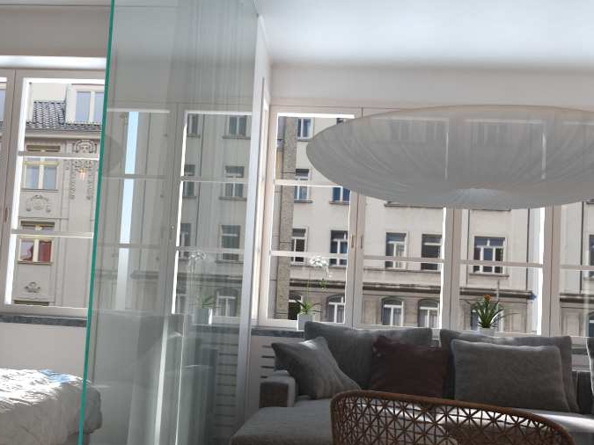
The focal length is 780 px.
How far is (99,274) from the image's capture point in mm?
1936

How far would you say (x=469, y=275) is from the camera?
58.4 metres

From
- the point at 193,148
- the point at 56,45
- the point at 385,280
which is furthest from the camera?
the point at 385,280

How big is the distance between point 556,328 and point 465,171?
3016mm

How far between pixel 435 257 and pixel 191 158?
57786mm

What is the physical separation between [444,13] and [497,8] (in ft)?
1.01

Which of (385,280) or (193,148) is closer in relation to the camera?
(193,148)

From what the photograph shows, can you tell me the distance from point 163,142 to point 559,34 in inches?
135

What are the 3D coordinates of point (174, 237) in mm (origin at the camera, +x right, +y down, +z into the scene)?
(-443, 56, 2797)

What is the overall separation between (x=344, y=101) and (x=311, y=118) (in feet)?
195

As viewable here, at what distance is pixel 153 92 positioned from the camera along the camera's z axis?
95.1 inches

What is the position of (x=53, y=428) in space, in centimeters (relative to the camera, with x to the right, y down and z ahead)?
(-107, 90, 333)

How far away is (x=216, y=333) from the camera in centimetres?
385

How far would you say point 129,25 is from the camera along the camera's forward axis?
213 centimetres

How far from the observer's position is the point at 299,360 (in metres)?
4.54

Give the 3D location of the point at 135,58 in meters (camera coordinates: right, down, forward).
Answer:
(-0.46, -0.46, 2.19)

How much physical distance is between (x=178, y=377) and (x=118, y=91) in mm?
1309

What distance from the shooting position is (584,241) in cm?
5326

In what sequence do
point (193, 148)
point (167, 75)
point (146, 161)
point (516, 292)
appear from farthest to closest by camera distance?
point (516, 292) > point (193, 148) > point (167, 75) > point (146, 161)

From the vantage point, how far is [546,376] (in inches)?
184

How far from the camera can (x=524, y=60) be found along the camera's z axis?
5.59 meters

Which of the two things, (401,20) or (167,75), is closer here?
(167,75)

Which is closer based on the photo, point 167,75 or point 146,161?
point 146,161
